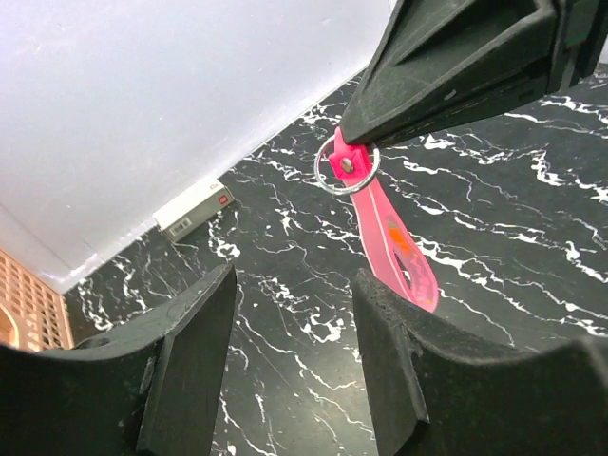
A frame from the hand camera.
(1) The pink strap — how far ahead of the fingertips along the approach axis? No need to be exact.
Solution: about 24 millimeters
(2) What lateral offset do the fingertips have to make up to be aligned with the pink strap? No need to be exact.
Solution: 43 millimeters right
